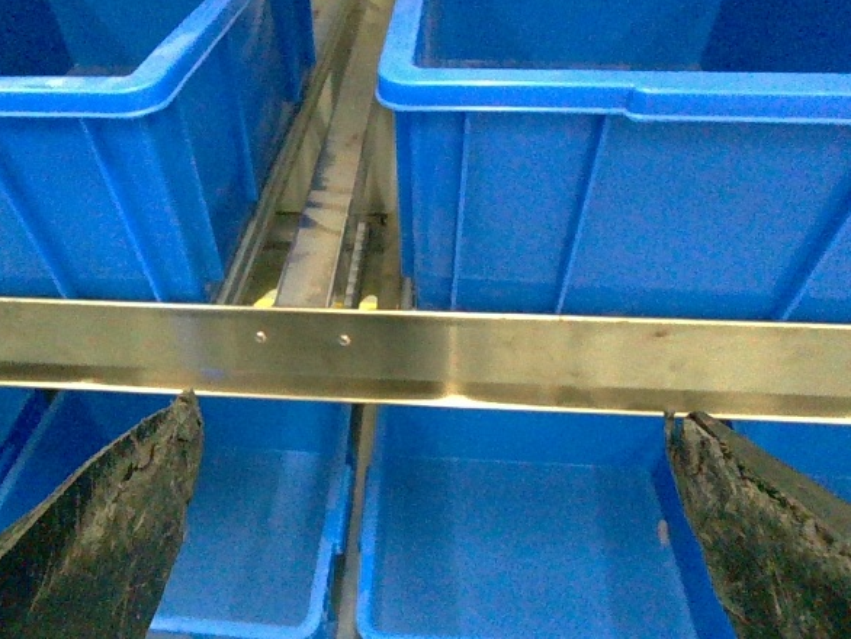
1. How far across, left or right, is the blue crate at column 48, row 163 from the jaws? I need it in cm. Just the number. Use signs: + is right.
-19.7
2. how far do the fingers have to go forward to get to the blue crate at column 48, row 163
I need it in cm. Just the number.
23.7
